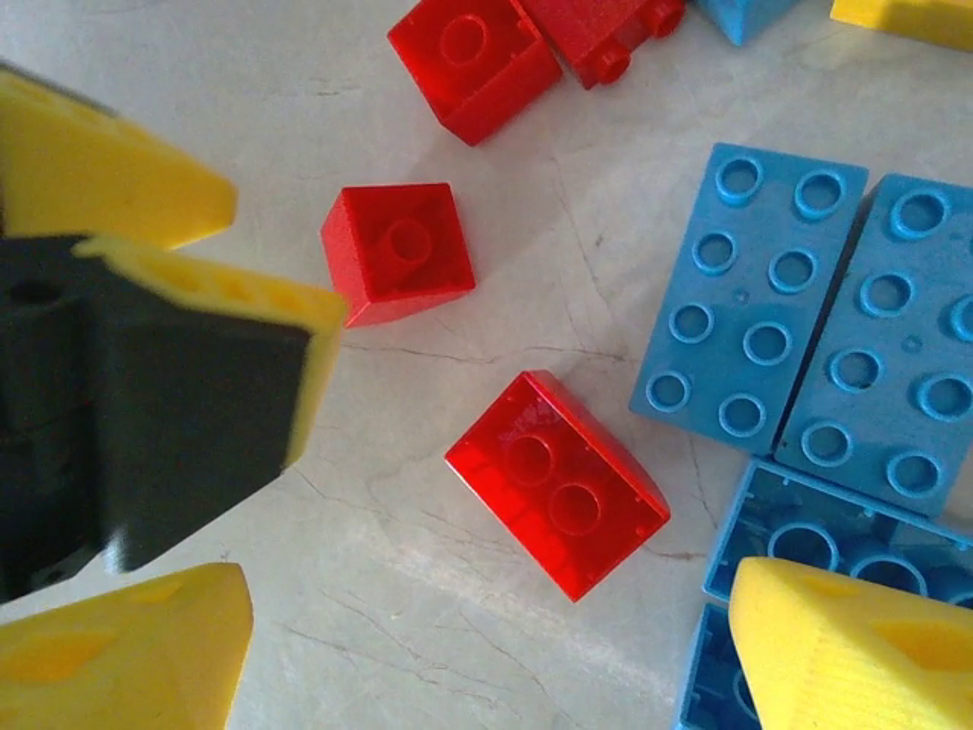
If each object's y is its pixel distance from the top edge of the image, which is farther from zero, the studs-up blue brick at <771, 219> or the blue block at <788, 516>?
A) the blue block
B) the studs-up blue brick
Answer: A
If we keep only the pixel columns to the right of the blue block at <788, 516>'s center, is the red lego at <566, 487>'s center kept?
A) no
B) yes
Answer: A
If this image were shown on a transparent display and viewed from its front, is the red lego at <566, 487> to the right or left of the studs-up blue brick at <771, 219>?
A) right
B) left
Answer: B
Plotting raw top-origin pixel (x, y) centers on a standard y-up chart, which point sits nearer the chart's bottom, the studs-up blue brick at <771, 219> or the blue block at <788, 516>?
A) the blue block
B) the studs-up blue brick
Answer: B
